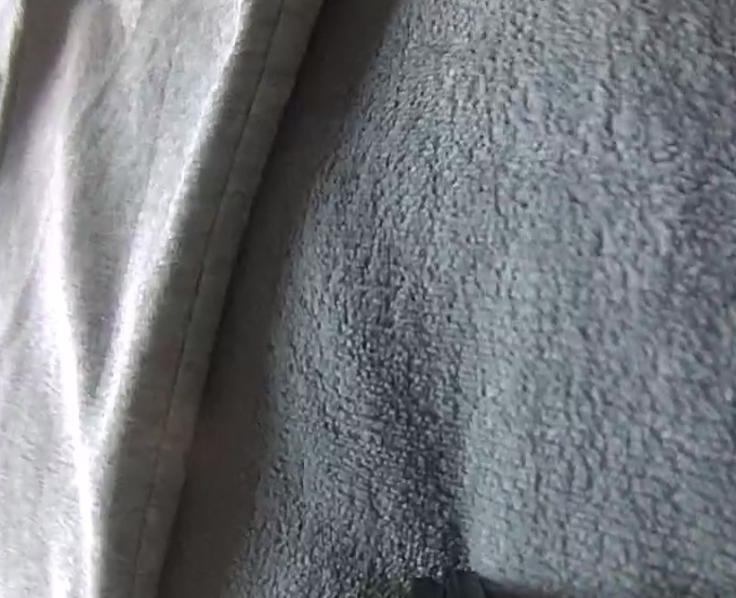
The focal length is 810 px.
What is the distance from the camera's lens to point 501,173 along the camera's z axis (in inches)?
5.27

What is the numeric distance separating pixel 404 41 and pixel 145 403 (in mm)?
97

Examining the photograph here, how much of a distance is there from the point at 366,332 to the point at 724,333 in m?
0.068

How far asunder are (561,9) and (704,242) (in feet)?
0.170

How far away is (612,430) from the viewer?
0.111m

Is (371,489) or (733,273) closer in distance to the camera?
(733,273)

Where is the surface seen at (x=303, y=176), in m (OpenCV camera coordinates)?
(-0.014, -0.027, 0.175)

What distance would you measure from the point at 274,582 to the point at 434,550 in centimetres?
4.4

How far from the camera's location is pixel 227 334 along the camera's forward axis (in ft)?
0.603

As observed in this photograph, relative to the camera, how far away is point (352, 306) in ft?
0.506

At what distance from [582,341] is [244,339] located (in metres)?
0.085

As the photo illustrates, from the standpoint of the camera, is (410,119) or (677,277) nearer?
(677,277)

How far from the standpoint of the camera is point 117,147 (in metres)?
0.238

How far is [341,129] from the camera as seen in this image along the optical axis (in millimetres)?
169

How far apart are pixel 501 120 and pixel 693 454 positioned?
2.58 inches

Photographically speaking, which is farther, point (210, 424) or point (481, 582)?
point (210, 424)

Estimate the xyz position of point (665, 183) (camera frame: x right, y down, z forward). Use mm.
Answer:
(42, -18, 112)

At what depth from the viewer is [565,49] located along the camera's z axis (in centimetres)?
13.0

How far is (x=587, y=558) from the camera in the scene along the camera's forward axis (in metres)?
0.109

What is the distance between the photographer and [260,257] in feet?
0.591

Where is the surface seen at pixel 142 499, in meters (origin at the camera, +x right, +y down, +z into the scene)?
(-0.053, 0.045, 0.179)
